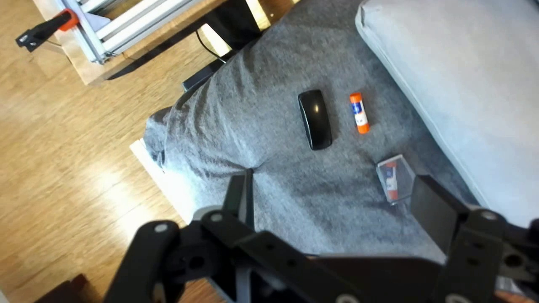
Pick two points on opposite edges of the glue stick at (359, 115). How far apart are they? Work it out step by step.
Real size ≈ 10.8 cm
Endpoints: (354, 92), (364, 133)
Size in pixels = √((364 - 354)² + (133 - 92)²) = 42 px
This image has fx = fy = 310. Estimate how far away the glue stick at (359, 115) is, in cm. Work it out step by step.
Depth = focal length × real size / size in pixels = 310 × 10.8 / 42 = 79.7 cm
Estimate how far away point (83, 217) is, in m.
1.48
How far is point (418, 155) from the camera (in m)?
0.81
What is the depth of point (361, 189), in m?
0.85
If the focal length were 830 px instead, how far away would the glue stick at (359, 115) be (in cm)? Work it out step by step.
Depth = focal length × real size / size in pixels = 830 × 10.8 / 42 = 213.4 cm
